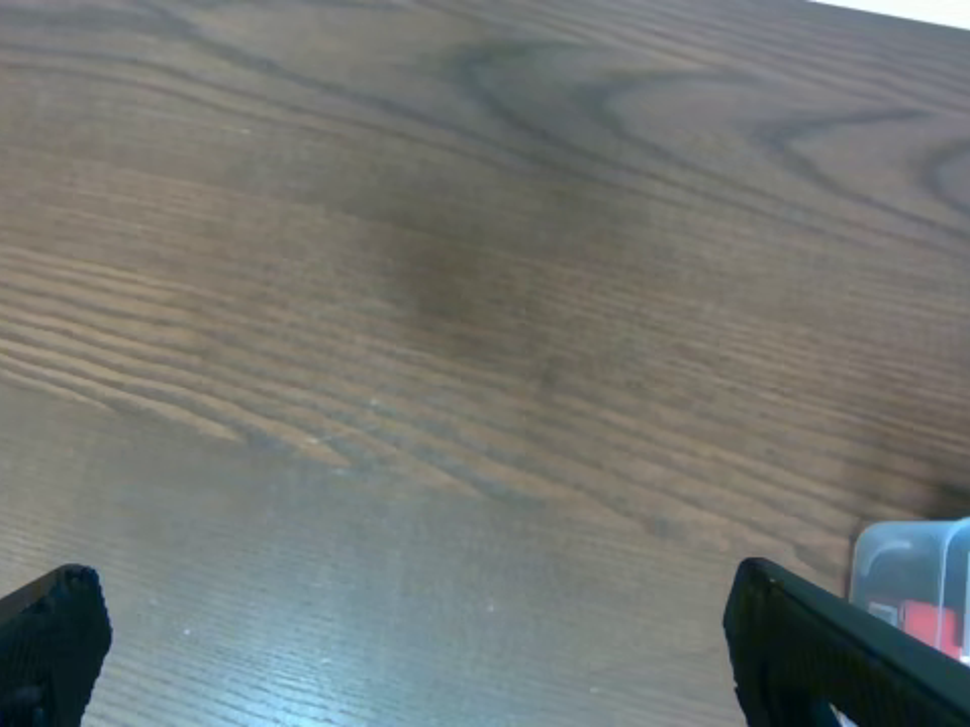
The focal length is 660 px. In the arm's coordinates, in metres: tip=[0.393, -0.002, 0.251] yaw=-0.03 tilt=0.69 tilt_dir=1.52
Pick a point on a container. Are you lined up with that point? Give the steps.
Container: pixel (946, 578)
Spot straight below the gripper: (389, 540)
Offset right in the image ≈ 0.254 m
Offset up in the image ≈ -0.014 m
Image right, in the arm's axes = (cos(yaw), sin(yaw)) = (cos(-0.03), sin(-0.03)) = (1.000, -0.030)
Image up, in the arm's axes = (-sin(yaw), cos(yaw)) = (0.030, 1.000)
Move = offset right · image right + offset up · image up = 0.254 · (1.000, -0.030) + (-0.014) · (0.030, 1.000) = (0.254, -0.022) m
Goal = tip + move = (0.393, -0.002) + (0.254, -0.022) = (0.647, -0.024) m
Length of the move = √(0.254² + (-0.022)²) = 0.255 m
Lined up (within 0.02 m)? 0.255 ≥ 0.02, so no
